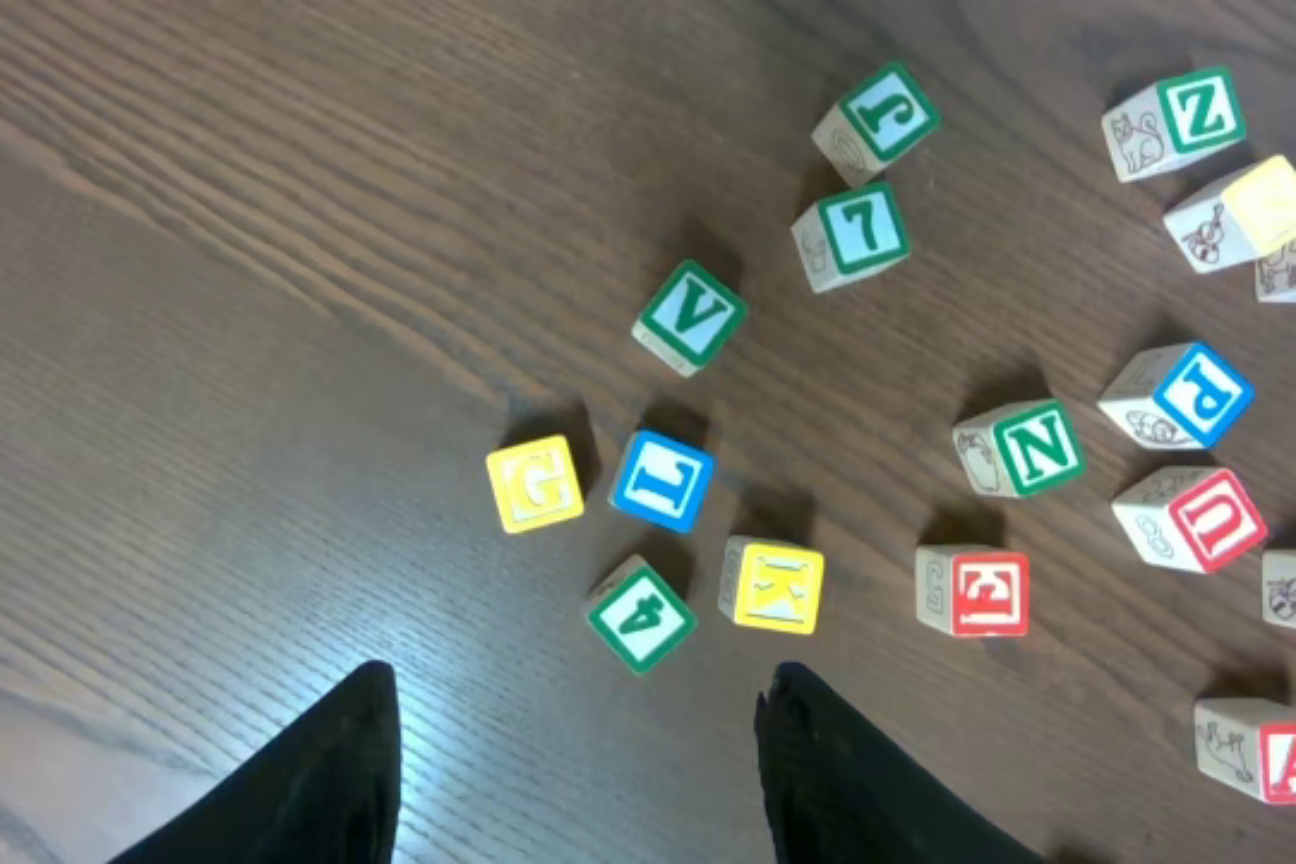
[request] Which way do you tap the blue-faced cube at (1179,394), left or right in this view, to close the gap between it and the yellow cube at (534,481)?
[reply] Left
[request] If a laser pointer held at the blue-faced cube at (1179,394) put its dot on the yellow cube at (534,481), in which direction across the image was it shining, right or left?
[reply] Left
